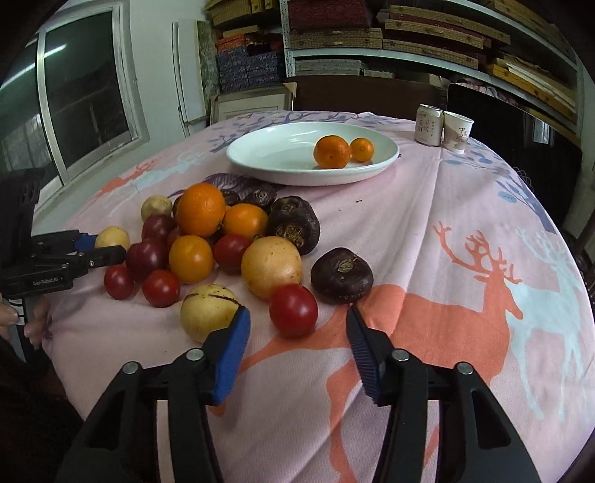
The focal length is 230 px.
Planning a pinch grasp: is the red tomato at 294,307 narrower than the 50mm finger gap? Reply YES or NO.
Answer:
YES.
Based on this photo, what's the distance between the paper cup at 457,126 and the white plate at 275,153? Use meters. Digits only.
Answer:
0.380
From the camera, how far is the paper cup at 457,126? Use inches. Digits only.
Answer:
13.2
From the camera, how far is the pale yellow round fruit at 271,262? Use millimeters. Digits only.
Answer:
145
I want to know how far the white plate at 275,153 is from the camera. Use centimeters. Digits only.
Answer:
35.1
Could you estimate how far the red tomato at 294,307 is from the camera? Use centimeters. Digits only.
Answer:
12.5
